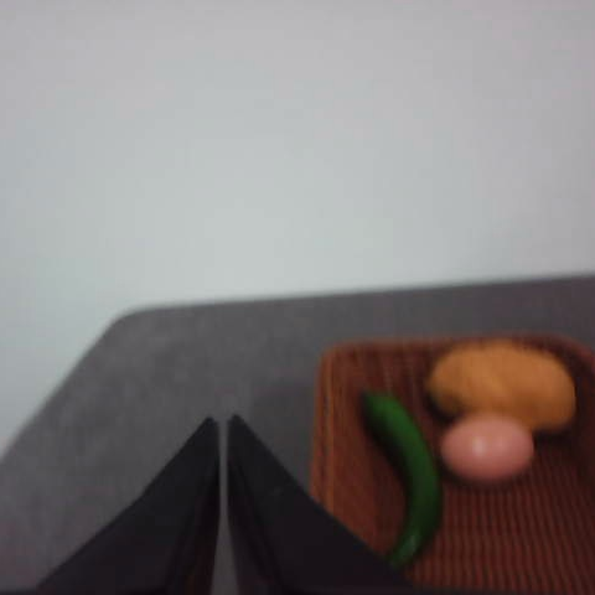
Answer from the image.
The physical width of the peach-coloured fruit near 486,448 comes out to 4 cm.
The estimate for the length of the peach-coloured fruit near 486,448 is 6 cm.
In camera coordinates, the peach-coloured fruit near 486,448 has a depth of 35 cm.
The distance between the lens and the green chilli near 408,477 is 36 cm.
